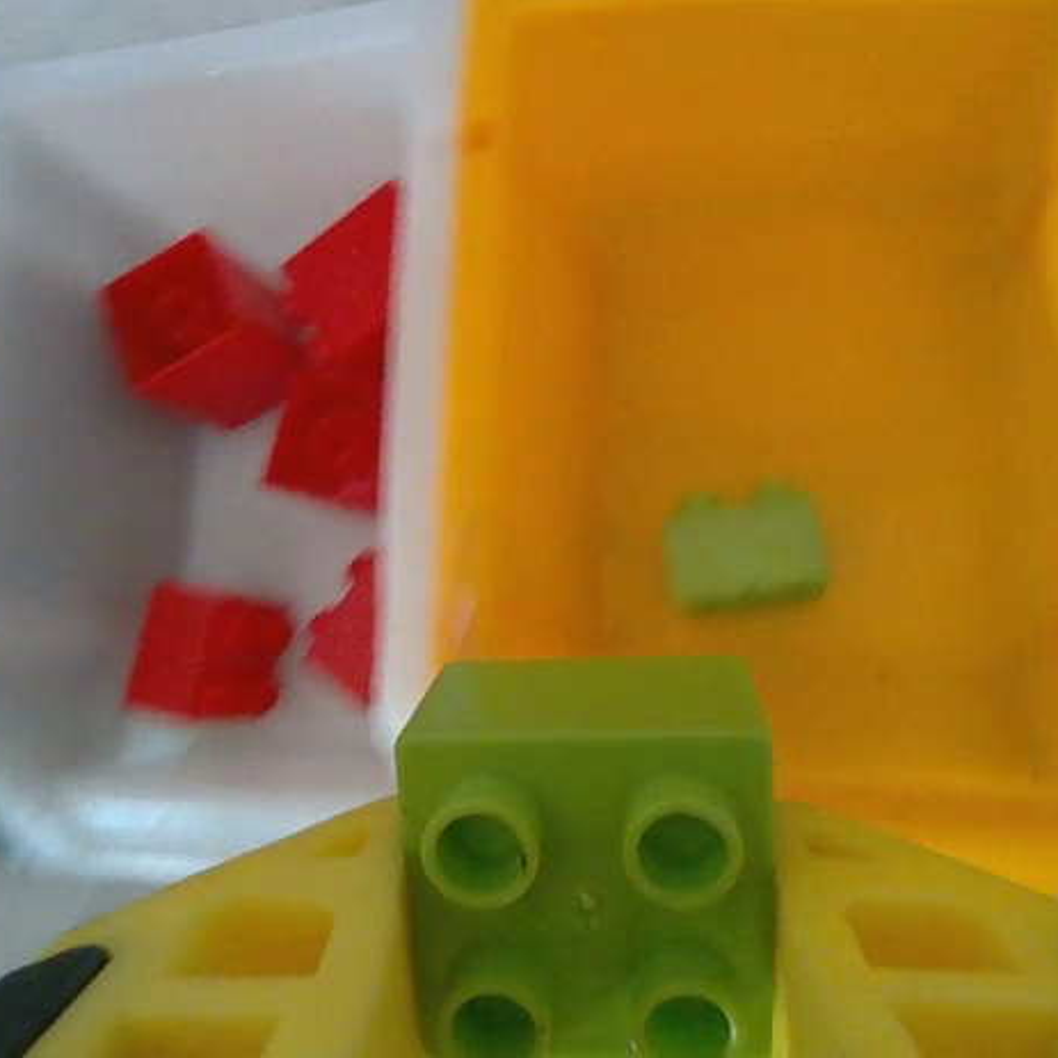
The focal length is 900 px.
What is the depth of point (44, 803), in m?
0.202
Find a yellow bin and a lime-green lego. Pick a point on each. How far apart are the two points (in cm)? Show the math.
Yellow bin: at (842, 229), depth ≈ 22.2 cm
Lime-green lego: at (586, 800), depth ≈ 7.3 cm
Gap in the image plane ≈ 11.4 cm
Depth gap = 22.2 − 7.3 = 14.9 cm
Total distance = √(gap in the image plane² + depth gap²) = √(11.4² + 14.9²) = 18.8 cm
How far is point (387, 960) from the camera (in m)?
0.062
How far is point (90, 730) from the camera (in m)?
0.223
